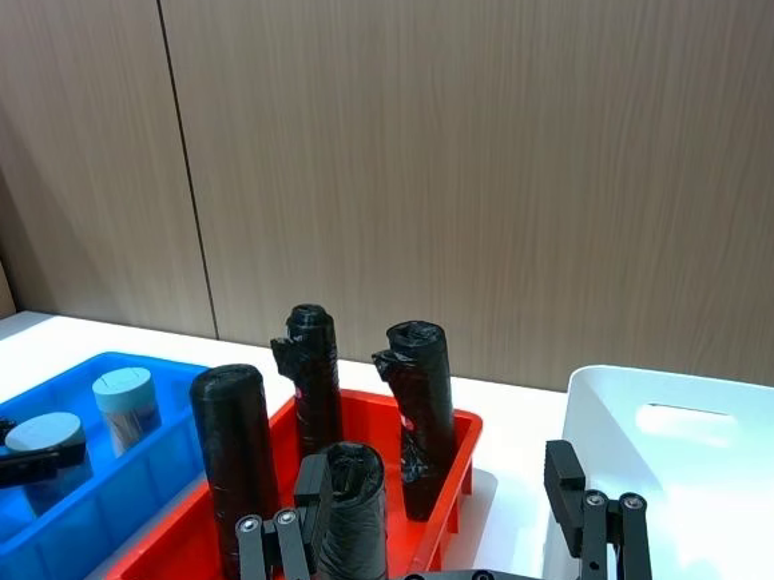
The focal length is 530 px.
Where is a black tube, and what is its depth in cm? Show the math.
Location: (227, 394)
Edges: (207, 478), (273, 466)
Apparent span = √((273 - 207)² + (478 - 466)²) = 67 px
Physical span ≈ 4.2 cm
Depth = focal length × physical span / apparent span = 530 × 4.2 / 67 = 33.2 cm
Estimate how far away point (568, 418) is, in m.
0.400
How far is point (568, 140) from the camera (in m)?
0.525
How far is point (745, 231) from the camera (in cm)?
50.6
